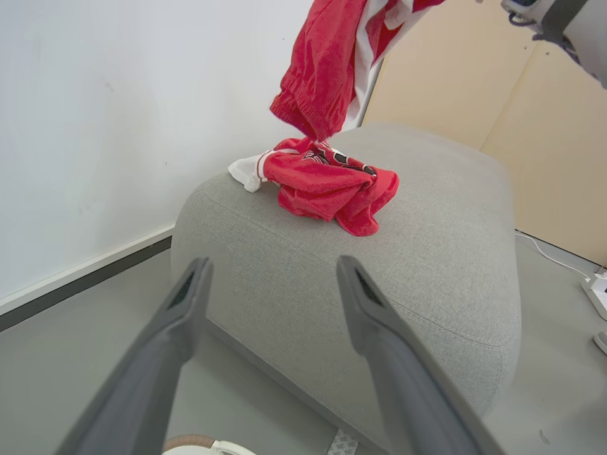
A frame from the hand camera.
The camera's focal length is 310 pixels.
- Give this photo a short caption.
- Gripper facing clothes on a seat
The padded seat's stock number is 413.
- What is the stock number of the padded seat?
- 413
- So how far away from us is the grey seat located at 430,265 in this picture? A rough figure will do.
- 45 cm
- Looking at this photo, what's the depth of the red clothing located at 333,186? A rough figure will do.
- 43 cm
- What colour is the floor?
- Grey
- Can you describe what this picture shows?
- A gripper's two dark fingers point toward a rounded, fabric-covered seat with a crumpled piece of clothing on it, while more clothing hangs in from above.
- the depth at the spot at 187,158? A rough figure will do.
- 77 cm
